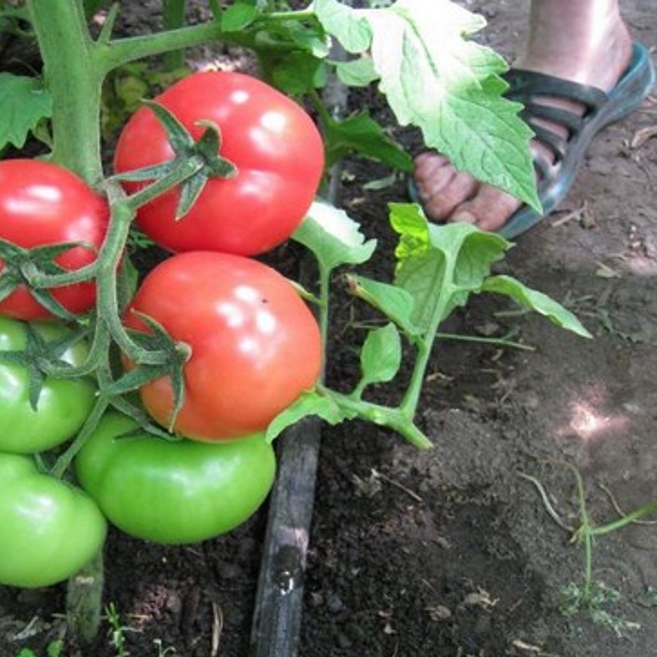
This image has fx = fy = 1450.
distance from the ripe red tomato @ (247, 145) to the cluster of tomatoes @ (169, 297) is roughly 0.070 meters
The distance of the unripe green tomato @ (174, 480) from the spot at (149, 576) is about 0.115 meters.
Between the ripe red tomato @ (247, 145) and the spot at (317, 580), the greater distance from the camera belongs to the spot at (317, 580).
Along the camera's viewing axis, the unripe green tomato @ (174, 480) is 0.575 meters out.
The image puts the cluster of tomatoes @ (169, 297) at a depth of 0.546 meters.
The spot at (411, 594) and the spot at (317, 580) sit about 0.044 meters from each other.
The distance from the camera to the spot at (149, 576) is 0.677 meters.
